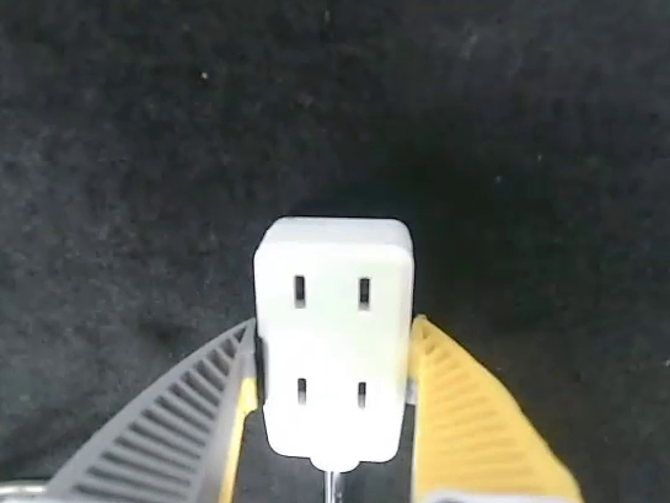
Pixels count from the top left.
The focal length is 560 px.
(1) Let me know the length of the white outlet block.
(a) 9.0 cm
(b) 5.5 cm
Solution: (b)
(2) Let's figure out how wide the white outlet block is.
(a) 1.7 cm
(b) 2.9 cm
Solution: (b)
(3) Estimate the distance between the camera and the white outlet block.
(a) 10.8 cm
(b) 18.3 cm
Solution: (a)
